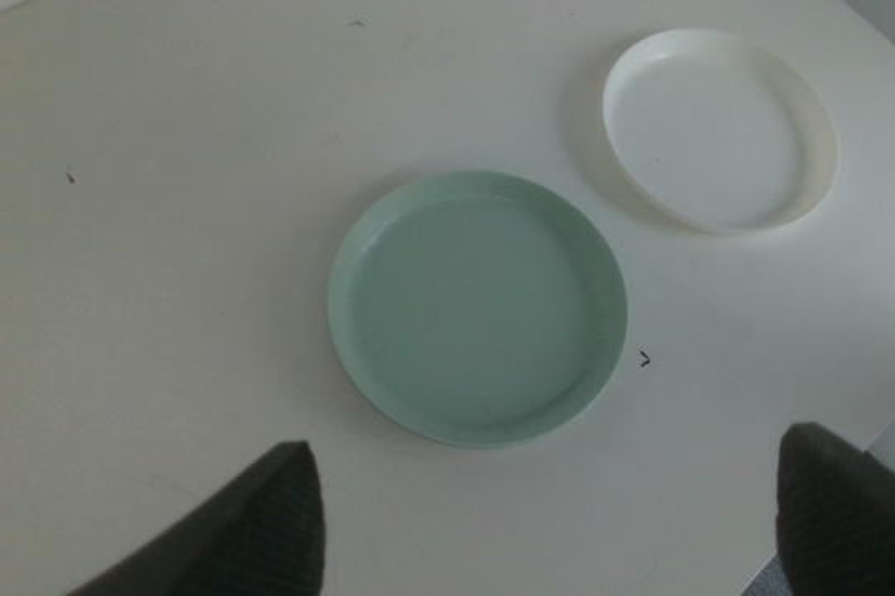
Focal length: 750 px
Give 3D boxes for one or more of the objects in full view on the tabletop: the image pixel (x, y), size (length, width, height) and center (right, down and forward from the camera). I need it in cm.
green plate: [471, 308], [19.2, 18.6, 1.8], [2.2, 0.2, 49.2] cm

